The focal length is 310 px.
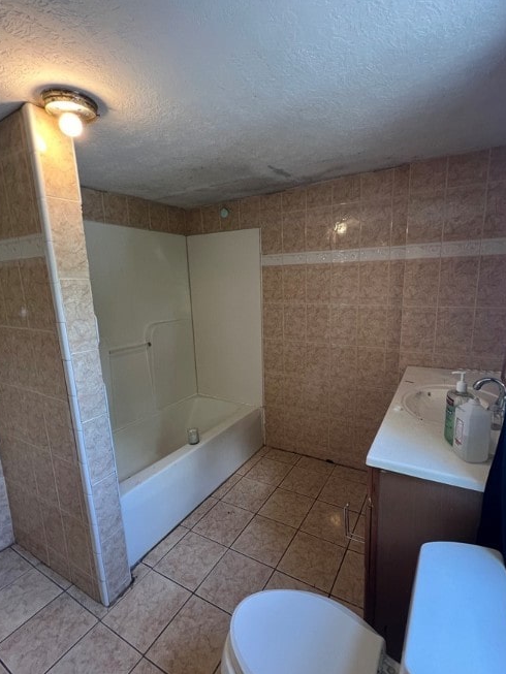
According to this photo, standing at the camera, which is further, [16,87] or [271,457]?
[271,457]

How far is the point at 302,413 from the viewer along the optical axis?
2.54 meters

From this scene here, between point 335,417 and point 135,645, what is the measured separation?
171 centimetres

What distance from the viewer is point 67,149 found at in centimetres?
126

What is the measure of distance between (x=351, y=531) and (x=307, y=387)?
101 centimetres

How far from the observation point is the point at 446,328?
181 cm

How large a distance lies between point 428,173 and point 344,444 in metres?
1.90

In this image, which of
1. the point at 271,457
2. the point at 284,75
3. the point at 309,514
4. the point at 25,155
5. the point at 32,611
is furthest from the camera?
the point at 271,457

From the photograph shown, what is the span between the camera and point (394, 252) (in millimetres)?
1983

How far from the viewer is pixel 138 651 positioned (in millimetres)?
1259

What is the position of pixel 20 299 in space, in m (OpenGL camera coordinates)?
(-0.98, 0.15, -1.38)

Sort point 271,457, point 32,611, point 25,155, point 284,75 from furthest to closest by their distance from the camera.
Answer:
point 271,457 > point 32,611 > point 25,155 > point 284,75

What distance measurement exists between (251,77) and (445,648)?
155 cm

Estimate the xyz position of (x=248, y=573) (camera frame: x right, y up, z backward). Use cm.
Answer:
(-2, -121, -157)

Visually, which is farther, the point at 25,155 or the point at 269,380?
the point at 269,380

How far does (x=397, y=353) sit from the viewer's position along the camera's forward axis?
2076mm

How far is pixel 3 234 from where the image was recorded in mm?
1357

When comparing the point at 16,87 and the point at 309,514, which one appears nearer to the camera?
the point at 16,87

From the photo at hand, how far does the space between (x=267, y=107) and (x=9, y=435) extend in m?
1.97

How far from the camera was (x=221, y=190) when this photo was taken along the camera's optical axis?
229 cm

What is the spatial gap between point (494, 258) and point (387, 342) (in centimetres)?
75

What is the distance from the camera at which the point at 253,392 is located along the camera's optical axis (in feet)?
9.06

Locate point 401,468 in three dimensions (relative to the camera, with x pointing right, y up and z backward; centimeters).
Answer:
(48, -42, -97)
